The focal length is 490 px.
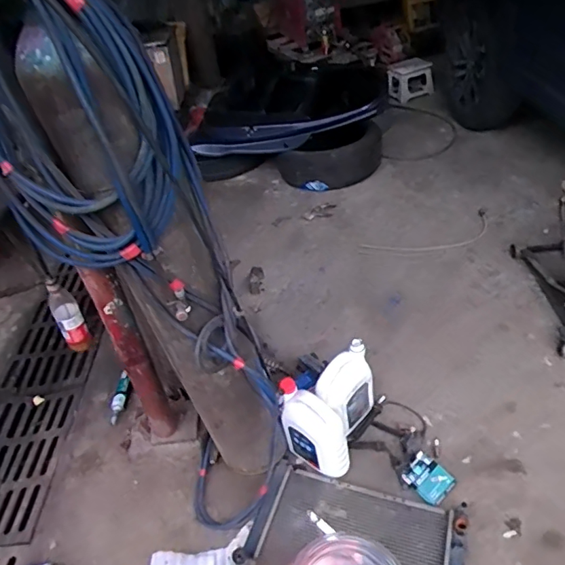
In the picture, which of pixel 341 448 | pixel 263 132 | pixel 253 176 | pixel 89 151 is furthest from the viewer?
pixel 253 176

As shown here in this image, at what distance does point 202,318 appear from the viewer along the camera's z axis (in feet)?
3.697

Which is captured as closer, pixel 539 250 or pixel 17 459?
pixel 17 459

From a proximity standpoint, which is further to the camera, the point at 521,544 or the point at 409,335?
the point at 409,335

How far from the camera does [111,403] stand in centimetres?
177.6

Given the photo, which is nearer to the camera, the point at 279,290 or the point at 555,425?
the point at 555,425

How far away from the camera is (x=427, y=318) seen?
6.307ft

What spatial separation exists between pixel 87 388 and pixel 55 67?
4.785ft

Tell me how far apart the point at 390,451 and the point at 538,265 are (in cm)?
104.6

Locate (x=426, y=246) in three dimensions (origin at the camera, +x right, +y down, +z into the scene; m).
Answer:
(0.661, -0.163, 2.261)

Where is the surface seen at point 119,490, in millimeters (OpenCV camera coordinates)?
(-520, 662, 1571)

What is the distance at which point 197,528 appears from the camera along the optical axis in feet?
4.682

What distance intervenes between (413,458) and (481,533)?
0.249m

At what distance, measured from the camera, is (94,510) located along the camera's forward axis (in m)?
1.559

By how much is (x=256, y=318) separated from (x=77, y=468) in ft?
2.762

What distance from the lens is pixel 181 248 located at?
1001mm

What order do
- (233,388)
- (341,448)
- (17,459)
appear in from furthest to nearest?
1. (17,459)
2. (341,448)
3. (233,388)

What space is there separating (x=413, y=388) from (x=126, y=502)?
998mm

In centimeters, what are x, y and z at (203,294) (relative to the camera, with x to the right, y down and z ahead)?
(-17.8, 2.7, 111.0)

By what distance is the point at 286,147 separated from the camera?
267.7cm

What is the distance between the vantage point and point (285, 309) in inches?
82.31

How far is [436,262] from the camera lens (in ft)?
7.129

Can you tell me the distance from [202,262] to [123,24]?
45.9 cm
